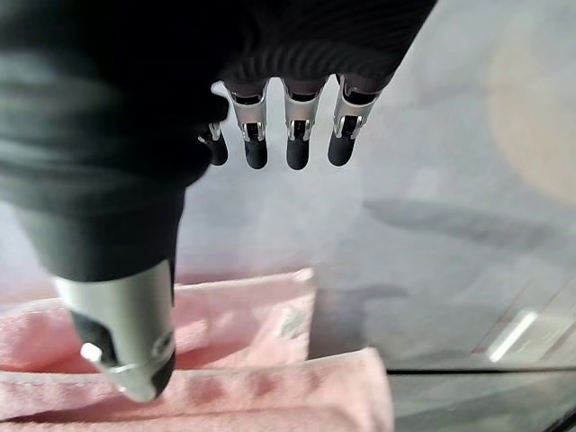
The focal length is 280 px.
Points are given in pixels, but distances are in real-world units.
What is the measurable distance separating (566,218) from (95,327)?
42.3 centimetres

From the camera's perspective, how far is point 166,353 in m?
0.083

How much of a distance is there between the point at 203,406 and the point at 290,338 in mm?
94

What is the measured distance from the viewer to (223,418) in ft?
0.750

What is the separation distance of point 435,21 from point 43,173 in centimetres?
24.6

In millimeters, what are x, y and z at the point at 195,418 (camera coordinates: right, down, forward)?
(-63, 153, 227)

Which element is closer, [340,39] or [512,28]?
[340,39]

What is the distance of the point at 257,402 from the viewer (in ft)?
0.804

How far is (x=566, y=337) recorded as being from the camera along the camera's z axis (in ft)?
1.370

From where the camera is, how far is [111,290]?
0.200ft

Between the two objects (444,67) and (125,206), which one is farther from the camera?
(444,67)

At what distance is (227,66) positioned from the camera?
0.061m

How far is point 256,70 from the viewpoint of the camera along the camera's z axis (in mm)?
73

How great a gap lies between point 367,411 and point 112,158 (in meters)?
0.291

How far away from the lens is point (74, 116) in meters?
0.043

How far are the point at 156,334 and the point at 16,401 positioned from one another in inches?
9.03

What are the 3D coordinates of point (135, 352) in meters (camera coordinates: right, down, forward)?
(-0.036, 0.032, 0.073)

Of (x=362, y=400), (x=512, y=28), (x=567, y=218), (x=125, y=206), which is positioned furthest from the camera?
(x=567, y=218)

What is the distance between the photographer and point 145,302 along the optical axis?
2.67 inches

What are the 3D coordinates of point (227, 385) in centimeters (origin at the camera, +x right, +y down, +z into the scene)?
(-4.0, 13.5, 24.1)

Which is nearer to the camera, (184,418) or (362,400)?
(184,418)

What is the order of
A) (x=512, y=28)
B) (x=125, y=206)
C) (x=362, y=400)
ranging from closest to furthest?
(x=125, y=206) → (x=512, y=28) → (x=362, y=400)

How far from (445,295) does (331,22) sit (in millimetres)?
352
